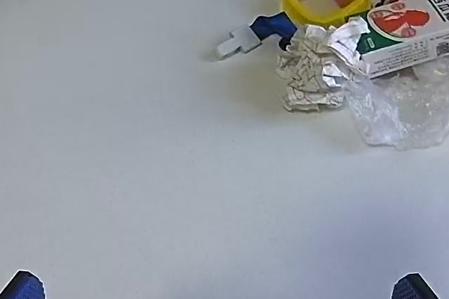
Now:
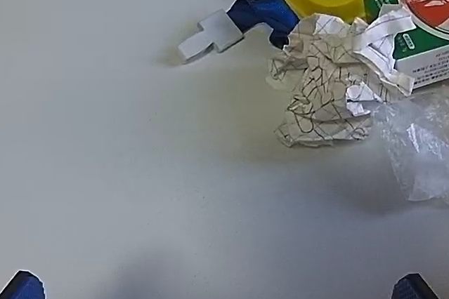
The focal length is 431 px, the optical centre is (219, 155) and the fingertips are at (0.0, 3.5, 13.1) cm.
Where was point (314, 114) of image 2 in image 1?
[304, 86]
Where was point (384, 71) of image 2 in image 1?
[348, 58]
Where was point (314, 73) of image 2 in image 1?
[304, 61]
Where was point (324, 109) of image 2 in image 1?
[310, 82]
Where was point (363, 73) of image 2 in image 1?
[335, 60]
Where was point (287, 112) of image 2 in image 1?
[287, 87]
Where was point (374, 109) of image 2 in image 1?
[343, 83]
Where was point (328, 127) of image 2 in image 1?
[314, 96]
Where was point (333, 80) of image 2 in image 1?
[315, 64]
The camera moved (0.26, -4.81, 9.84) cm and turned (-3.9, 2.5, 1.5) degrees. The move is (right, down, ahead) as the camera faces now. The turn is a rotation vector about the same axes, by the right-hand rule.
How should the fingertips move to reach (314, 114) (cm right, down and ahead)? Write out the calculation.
In image 1: (304, 86)
Lens distortion: small
Corrected for the turn = (304, 86) rotated by (3.9, -2.5, -1.5) degrees = (283, 54)
Shift in y = 54 - 114 = -60 px
Pixels from centre = 54 - 155 = -101 px
Depth = (focal length * move down - pixels from centre * move ahead) / shift = (431 * (-4.81) - (-101) * 9.84) / (-60) = (-2073.11 - (-993.84)) / (-60) = -1079.27 / (-60) = 18.0 cm
Right of the camera = (x - centre x) * depth / focal length = (314 - 219) * 18.0 / 431 = 4.0 cm
Down from the camera = (y - centre y) * depth / focal length = (114 - 155) * 18.0 / 431 = -1.7 cm
Offset = (right, down, depth) - fingertips = (4.0, -1.7, 18.0) - (0.0, 3.5, 13.1) = (4.0, -5.2, 4.9) cm
Between the fingers? no
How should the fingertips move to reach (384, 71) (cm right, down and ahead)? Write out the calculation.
In image 1: (348, 58)
Lens distortion: large, but it mostly cancels out here
Corrected for the turn = (348, 58) rotated by (3.9, -2.5, -1.5) degrees = (327, 25)
Shift in x = 327 - 384 = -57 px
Pixels from centre = 327 - 219 = 108 px
Depth = (focal length * move right - pixels from centre * move ahead) / shift = (431 * 0.26 - 108 * 9.84) / (-57) = (112.06 - 1062.72) / (-57) = -950.66 / (-57) = 16.7 cm
Right of the camera: about 6.8 cm
Down from the camera: about -3.5 cm
Offset = (right, down, depth) - fingertips = (6.8, -3.5, 16.7) - (0.0, 3.5, 13.1) = (6.8, -7.0, 3.6) cm
Between the fingers? no
